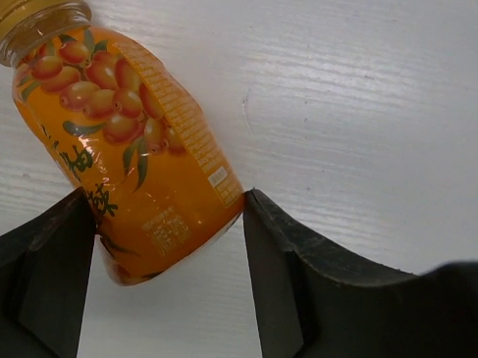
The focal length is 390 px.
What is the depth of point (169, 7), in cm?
17.4
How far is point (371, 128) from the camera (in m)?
0.192
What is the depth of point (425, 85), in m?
0.192
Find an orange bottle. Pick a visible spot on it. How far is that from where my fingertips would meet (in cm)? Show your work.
Where the fingertips would meet: at (172, 197), depth ≈ 14.9 cm
Orange bottle: at (129, 135), depth ≈ 12.2 cm
Forward = object depth - fingertip depth = 12.2 - 14.9 = -2.7 cm
Right of the fingertips ≈ -1.3 cm
Down from the fingertips ≈ -2.3 cm
Total distance = sqrt(forward^2 + right^2 + down^2) = sqrt((-2.7)^2 + (-1.3)^2 + (-2.3)^2) = 3.8 cm
